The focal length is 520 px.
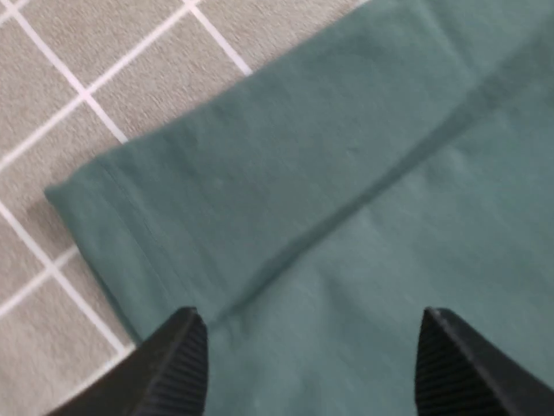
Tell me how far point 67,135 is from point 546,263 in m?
0.170

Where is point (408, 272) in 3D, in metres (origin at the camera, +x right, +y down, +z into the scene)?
(0.045, 0.022, 0.176)

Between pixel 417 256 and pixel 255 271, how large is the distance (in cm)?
5.6

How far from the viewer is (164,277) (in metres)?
0.182

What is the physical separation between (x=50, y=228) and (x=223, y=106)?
0.074 metres

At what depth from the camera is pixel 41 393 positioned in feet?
0.603

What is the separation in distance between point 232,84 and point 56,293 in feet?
0.311

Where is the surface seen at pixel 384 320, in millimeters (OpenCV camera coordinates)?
(37, 39, 177)

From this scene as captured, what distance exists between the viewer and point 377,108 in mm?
179

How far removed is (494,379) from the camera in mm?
82

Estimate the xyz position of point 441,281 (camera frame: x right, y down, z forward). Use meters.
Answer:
(0.056, 0.025, 0.175)

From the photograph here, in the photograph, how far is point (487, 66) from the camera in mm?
177

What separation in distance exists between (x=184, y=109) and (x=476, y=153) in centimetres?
10.2

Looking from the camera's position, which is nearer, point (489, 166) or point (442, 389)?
point (442, 389)

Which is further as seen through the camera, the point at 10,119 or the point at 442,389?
the point at 10,119

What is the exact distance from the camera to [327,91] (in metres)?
0.181

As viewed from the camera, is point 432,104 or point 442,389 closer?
point 442,389

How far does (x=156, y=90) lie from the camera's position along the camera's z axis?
0.186 m

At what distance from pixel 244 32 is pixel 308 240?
0.250ft

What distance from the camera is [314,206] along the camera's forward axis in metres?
0.180

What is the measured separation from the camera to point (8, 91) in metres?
0.189
